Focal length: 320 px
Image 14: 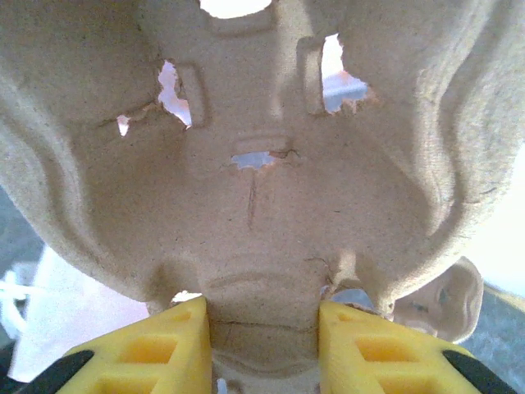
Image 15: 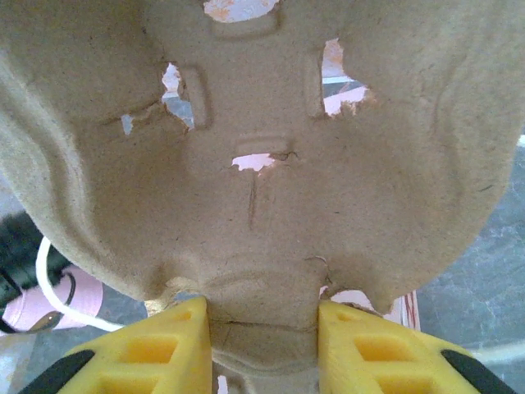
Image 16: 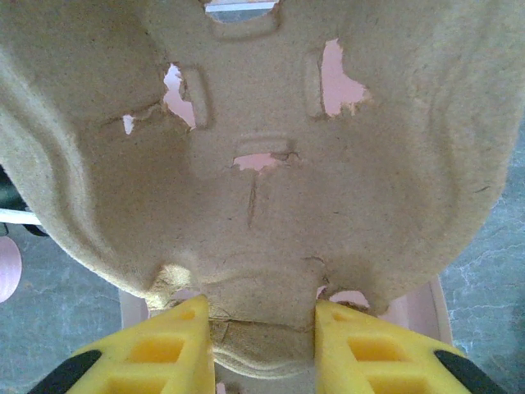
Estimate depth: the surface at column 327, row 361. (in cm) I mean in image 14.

7.4

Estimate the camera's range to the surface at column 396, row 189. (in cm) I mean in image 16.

8.3

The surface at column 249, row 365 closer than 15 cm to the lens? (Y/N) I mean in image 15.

Y

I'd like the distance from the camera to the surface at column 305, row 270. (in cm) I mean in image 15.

8.5

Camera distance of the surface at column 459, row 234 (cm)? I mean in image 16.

7.6

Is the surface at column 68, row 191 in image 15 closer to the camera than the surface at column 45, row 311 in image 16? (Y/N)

Y

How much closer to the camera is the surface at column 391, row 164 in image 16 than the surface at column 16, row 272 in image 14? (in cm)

26.9

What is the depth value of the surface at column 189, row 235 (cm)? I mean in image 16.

9.6

